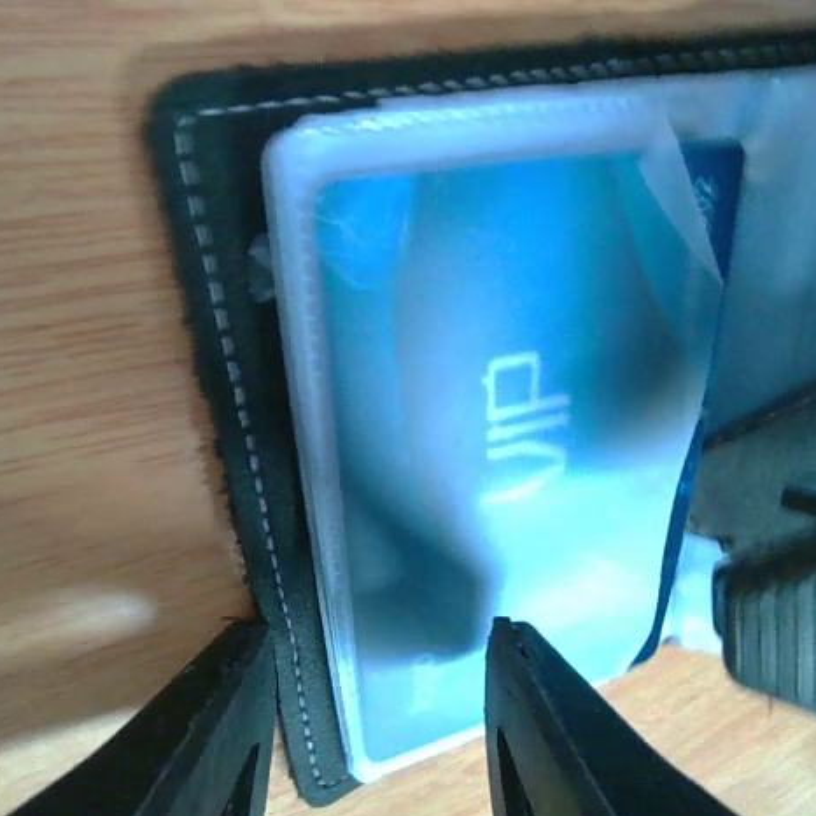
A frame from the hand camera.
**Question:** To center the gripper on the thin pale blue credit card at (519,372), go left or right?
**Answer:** Right.

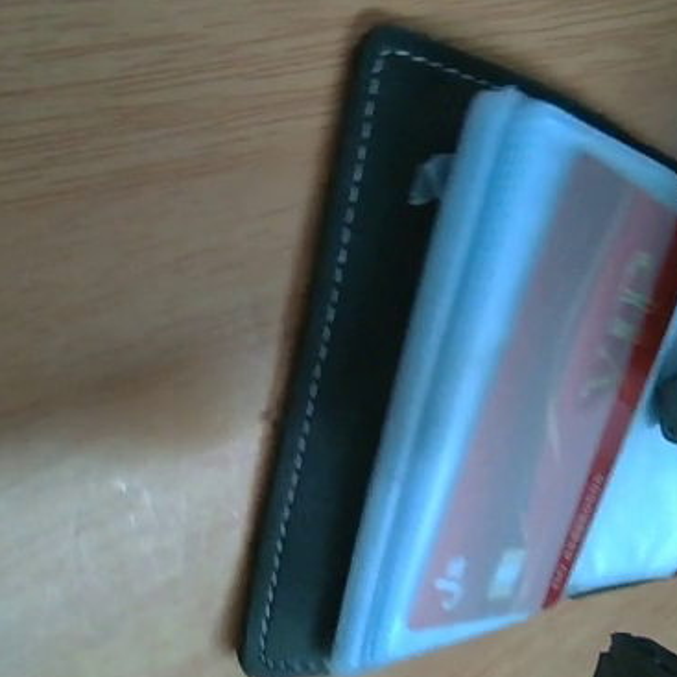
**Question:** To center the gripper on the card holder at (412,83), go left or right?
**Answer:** Right.

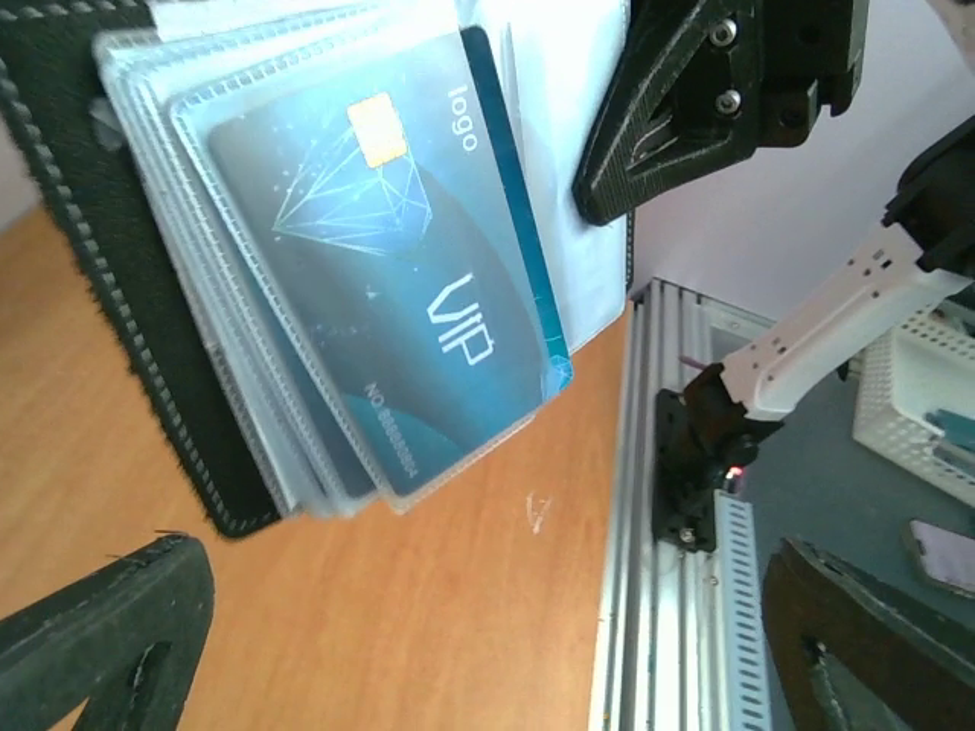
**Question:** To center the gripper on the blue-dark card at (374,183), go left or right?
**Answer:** Left.

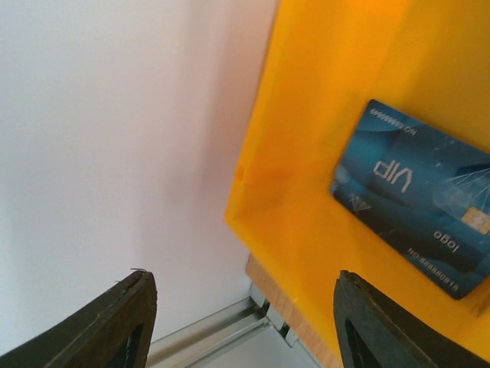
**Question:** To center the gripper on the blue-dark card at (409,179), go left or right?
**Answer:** Right.

